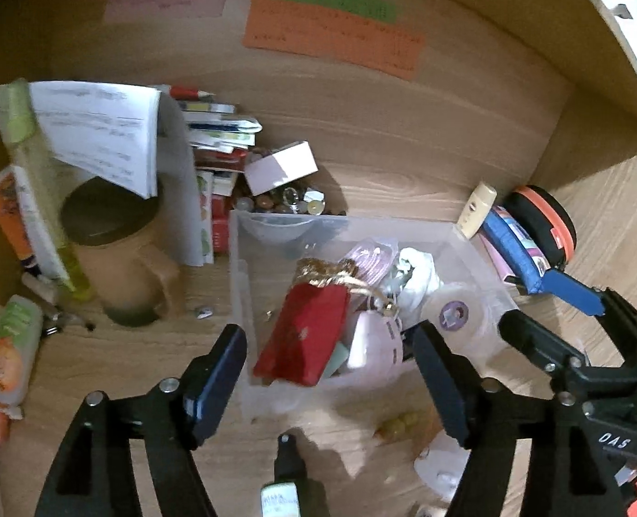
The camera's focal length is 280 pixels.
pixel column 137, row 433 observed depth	6.0 cm
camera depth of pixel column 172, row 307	18.0 cm
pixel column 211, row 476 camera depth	14.4 cm
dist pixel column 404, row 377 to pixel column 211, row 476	16.2 cm
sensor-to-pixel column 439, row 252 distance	33.6 cm
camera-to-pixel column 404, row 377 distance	19.5 cm
